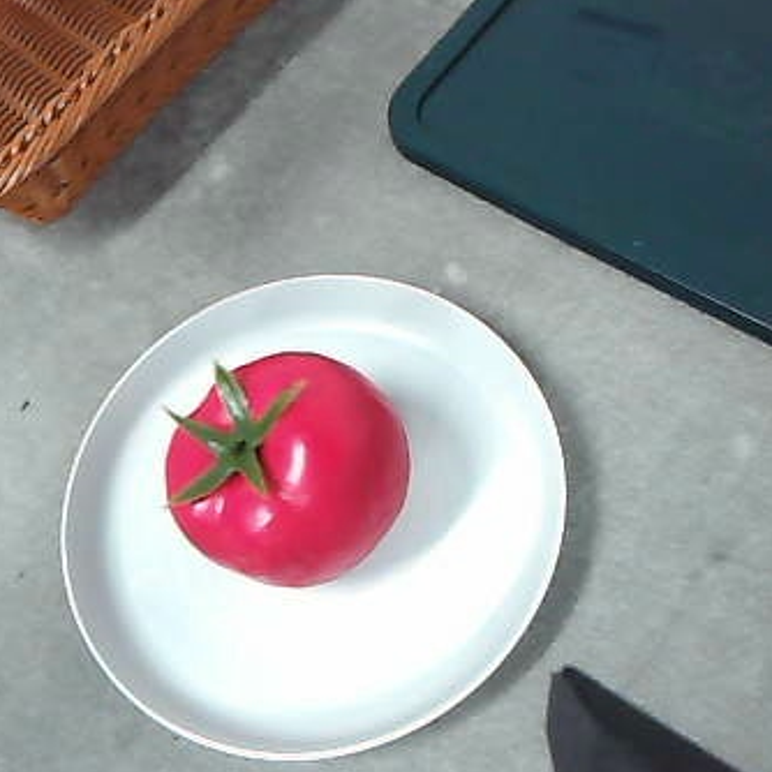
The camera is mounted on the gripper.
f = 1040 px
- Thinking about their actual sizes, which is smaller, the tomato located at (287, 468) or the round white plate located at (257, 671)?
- The tomato
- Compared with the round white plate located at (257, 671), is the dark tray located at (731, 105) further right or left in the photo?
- Right
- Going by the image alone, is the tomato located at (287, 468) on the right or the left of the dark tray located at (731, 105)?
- Left
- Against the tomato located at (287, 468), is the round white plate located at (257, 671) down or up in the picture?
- Down
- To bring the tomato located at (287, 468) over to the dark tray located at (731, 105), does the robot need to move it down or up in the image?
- Up
